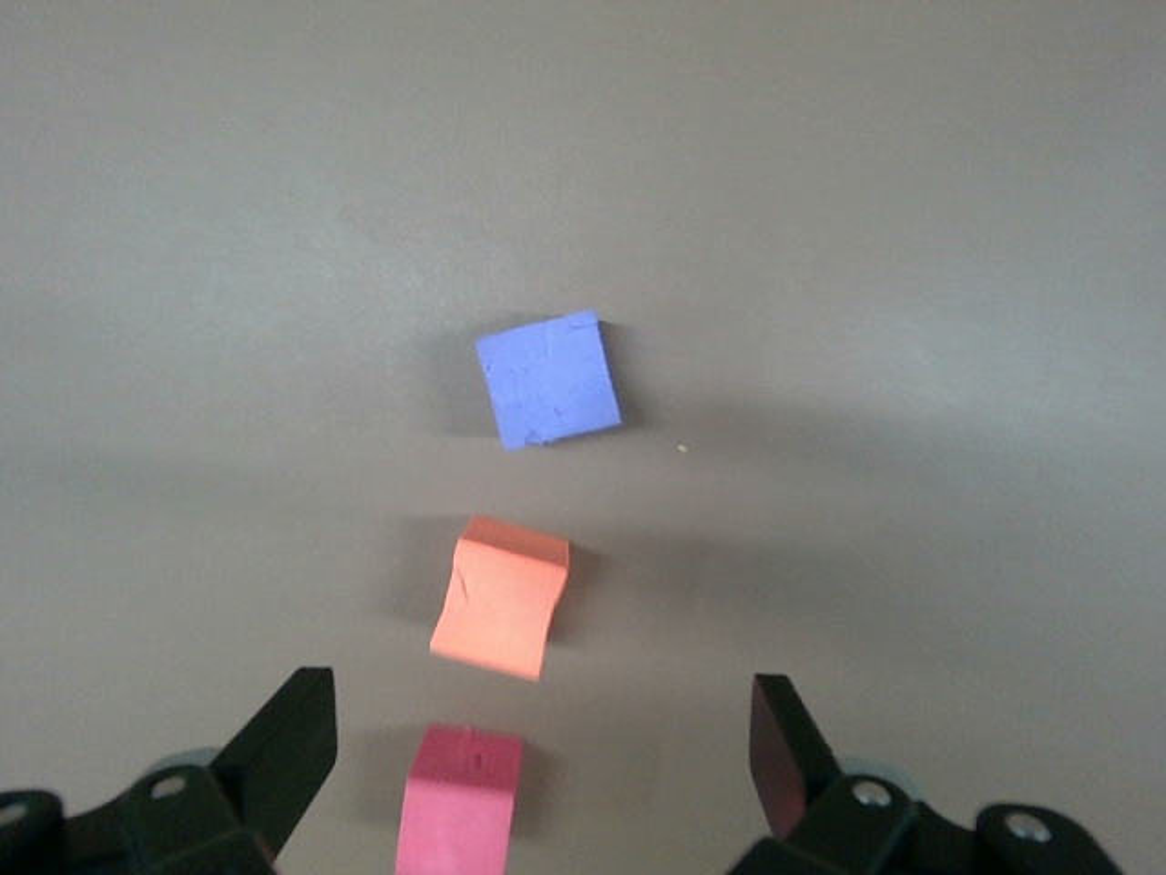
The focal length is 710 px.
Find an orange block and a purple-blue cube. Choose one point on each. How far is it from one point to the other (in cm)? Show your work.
Orange block: pixel (501, 597), depth ~ 36.8 cm
Purple-blue cube: pixel (547, 378), depth ~ 35.3 cm
Gap across the image ~ 11.5 cm
Depth gap = 36.8 - 35.3 = 1.5 cm
Total distance = sqrt(gap across the image**2 + depth gap**2) = sqrt(11.5**2 + 1.5**2) = 11.6 cm
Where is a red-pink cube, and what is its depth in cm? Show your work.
Pixel: (463, 802)
Edge pixels: (405, 797), (513, 813)
Span in the image = sqrt((513 - 405)**2 + (813 - 797)**2) = 109 px
Actual span ~ 5.9 cm
Depth = focal length * actual span / span in the image = 710 * 5.9 / 109 = 38.4 cm
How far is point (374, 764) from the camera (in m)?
0.438
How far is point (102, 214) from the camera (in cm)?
38.9
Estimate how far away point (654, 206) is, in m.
0.399
